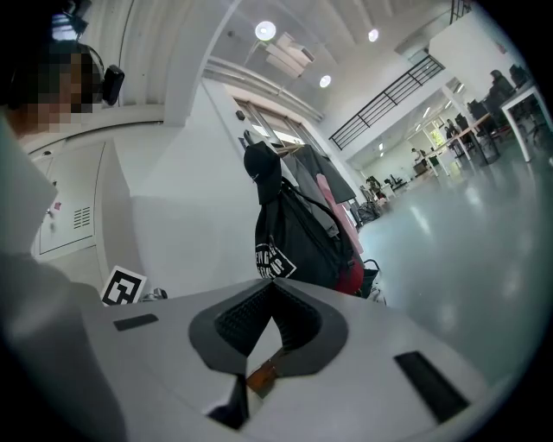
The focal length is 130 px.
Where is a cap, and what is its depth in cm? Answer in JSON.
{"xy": [262, 163], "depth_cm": 43.3}
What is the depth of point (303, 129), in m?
4.656
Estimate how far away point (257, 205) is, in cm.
119.4
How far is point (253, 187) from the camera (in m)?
1.256
